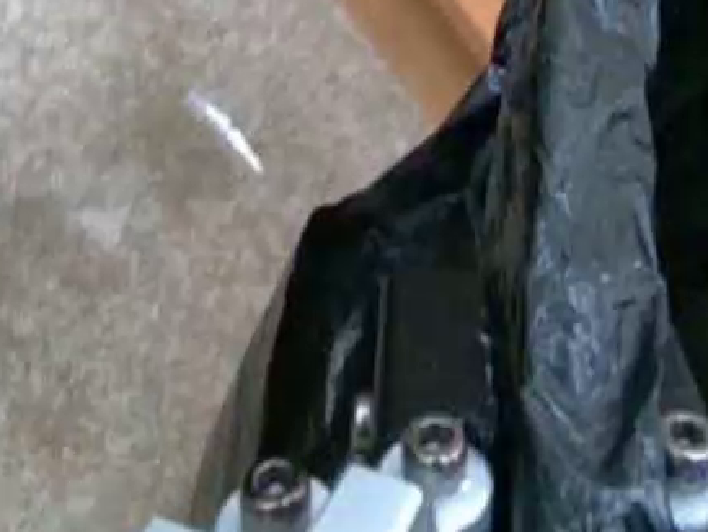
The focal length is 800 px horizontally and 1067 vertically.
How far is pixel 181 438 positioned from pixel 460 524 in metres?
0.277

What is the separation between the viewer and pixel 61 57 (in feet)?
1.330

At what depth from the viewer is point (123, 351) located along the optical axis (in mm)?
356

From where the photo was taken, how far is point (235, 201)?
16.39 inches

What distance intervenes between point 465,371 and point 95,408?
267 mm

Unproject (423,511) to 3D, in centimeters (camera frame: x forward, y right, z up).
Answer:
(8.5, 0.8, -2.0)

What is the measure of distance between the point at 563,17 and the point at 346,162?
1.160 feet

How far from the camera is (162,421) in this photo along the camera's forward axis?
0.351m

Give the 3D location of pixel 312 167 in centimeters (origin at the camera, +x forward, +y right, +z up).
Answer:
(45.1, -2.2, 4.2)

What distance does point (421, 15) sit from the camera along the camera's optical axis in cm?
49.6

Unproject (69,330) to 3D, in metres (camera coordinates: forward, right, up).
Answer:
(0.350, -0.119, -0.020)

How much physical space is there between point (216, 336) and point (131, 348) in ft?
0.127

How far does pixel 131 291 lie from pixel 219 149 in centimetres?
8.4

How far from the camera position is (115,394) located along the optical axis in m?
0.347

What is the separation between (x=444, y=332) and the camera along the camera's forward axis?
110 millimetres

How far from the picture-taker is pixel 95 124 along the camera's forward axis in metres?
0.398

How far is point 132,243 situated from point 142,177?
1.19 inches

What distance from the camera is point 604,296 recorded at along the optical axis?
9.6 cm
